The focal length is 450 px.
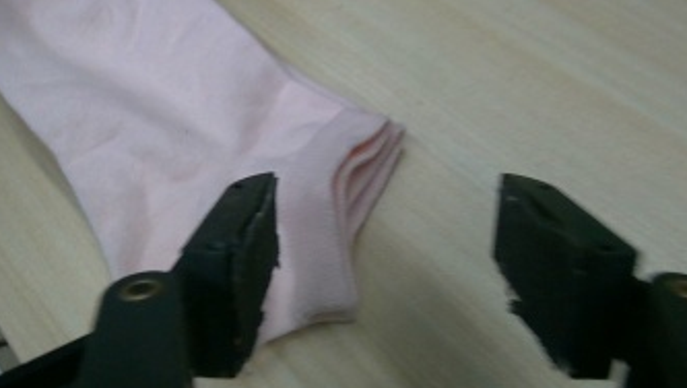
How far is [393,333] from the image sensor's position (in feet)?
0.43

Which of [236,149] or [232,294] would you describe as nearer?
[232,294]

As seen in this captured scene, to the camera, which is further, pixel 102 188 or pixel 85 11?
pixel 85 11

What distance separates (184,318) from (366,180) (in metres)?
0.09

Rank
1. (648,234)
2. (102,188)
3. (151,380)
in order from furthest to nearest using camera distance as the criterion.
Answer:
(102,188) → (648,234) → (151,380)

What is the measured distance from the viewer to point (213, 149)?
150 millimetres

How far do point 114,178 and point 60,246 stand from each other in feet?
0.10

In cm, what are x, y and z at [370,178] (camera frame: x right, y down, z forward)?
(0.9, -0.5, 14.3)

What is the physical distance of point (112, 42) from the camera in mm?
169

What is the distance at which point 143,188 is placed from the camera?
0.496 ft

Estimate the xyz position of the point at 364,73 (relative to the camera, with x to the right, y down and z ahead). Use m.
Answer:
(0.008, -0.044, 0.162)

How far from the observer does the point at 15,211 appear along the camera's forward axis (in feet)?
0.53

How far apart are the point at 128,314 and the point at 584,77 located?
0.500 feet

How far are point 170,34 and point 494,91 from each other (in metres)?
0.12

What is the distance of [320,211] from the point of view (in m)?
0.14

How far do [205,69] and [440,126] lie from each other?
0.09 m

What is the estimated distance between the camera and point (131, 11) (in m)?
0.17

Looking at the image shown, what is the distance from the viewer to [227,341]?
0.07 m

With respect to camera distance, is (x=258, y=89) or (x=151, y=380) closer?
(x=151, y=380)

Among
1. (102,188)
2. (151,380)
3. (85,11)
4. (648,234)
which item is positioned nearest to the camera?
(151,380)

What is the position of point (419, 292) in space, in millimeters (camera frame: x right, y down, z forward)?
(22, 29, 133)

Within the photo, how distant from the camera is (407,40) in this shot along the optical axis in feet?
0.54

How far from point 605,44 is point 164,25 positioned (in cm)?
16.0
